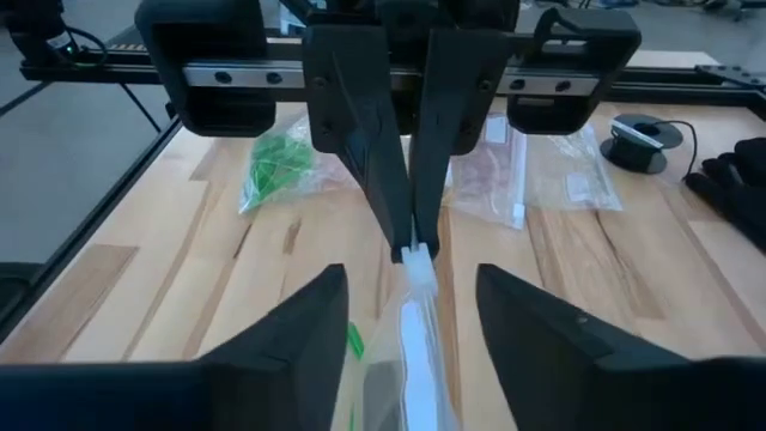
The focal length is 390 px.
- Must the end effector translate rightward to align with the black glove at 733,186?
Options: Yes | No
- Yes
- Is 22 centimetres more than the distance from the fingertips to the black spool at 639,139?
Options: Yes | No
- No
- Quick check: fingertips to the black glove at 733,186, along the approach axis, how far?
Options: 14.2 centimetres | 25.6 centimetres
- 25.6 centimetres
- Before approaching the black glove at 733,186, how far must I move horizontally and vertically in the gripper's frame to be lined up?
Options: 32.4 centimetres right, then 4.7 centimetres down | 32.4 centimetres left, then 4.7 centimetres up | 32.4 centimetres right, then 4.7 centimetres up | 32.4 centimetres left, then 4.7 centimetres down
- 32.4 centimetres right, then 4.7 centimetres down
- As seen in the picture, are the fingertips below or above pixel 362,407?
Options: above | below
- above
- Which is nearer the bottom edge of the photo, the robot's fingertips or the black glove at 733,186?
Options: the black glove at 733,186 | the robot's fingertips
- the robot's fingertips
